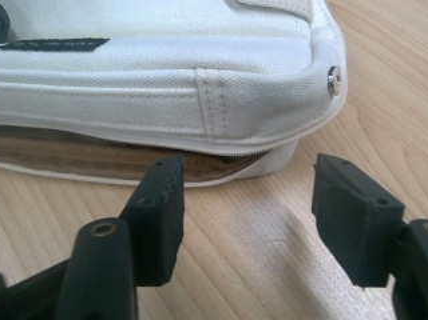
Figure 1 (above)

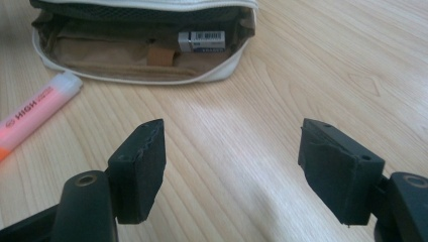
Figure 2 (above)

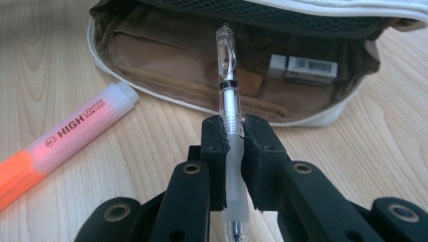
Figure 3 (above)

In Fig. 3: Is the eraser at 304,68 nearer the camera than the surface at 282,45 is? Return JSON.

{"estimate": true}

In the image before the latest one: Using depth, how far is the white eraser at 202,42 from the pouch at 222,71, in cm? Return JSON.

{"estimate_cm": 3.3}

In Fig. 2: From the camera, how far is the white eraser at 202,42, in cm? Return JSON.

{"estimate_cm": 20.0}

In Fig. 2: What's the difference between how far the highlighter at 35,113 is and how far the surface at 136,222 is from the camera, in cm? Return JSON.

{"estimate_cm": 11.4}

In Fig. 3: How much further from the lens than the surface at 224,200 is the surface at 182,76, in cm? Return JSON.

{"estimate_cm": 9.4}

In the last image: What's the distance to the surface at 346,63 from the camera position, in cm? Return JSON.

{"estimate_cm": 15.8}

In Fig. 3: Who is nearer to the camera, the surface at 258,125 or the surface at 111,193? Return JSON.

{"estimate": "surface at 258,125"}

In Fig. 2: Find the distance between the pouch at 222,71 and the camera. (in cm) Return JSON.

{"estimate_cm": 19.6}

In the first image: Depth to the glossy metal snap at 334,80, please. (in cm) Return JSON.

{"estimate_cm": 10.3}

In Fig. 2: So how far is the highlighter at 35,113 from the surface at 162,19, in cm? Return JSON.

{"estimate_cm": 13.5}

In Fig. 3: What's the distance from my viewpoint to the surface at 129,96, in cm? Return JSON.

{"estimate_cm": 16.0}

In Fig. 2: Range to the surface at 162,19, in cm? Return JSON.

{"estimate_cm": 19.1}

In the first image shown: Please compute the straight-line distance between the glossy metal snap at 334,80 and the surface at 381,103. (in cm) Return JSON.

{"estimate_cm": 6.9}

